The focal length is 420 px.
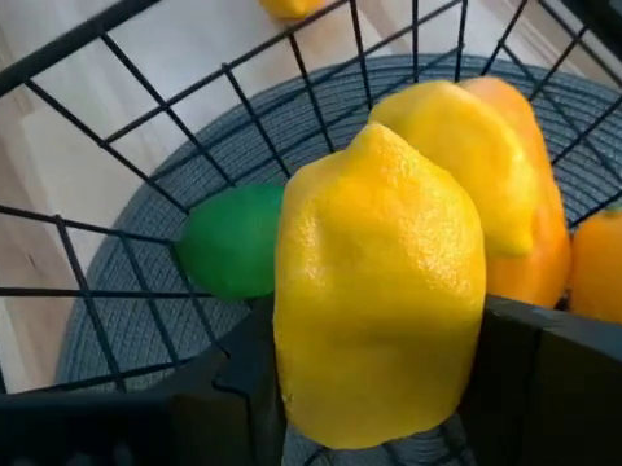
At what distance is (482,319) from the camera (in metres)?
0.078

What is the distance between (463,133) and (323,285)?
8.7 centimetres

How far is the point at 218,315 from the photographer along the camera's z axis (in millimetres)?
219

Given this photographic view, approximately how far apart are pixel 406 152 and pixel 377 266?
2.4 centimetres

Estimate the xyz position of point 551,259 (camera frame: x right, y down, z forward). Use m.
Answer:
(0.091, 0.010, 0.156)

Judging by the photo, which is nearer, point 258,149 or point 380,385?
point 380,385

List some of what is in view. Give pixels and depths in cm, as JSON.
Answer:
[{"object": "lemon", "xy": [379, 291], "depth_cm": 7.6}]

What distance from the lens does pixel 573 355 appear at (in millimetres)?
54

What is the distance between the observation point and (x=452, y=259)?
0.077m

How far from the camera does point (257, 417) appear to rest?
0.064 metres

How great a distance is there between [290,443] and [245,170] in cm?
14.4

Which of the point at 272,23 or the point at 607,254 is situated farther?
the point at 272,23

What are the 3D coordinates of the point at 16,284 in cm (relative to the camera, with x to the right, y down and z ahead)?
(-17.0, 3.0, 24.6)

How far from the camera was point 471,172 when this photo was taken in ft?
0.436

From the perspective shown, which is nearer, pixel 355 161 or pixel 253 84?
pixel 355 161

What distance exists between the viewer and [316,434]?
0.088 metres

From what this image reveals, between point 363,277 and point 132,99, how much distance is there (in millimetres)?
245

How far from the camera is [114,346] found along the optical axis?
225mm
